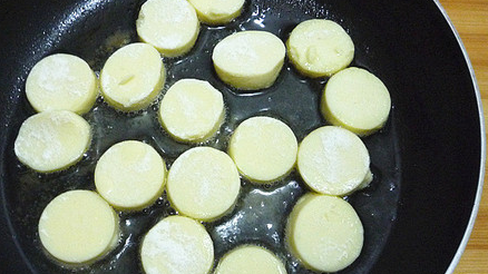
- Please work out how wide the round tofu slice at (78, 226) is.
(1) 1.6 centimetres (2) 3.4 centimetres
- (2) 3.4 centimetres
- What depth does the camera see the round tofu slice at (78, 226) at?
(1) 52.5 centimetres (2) 30.8 centimetres
- (2) 30.8 centimetres
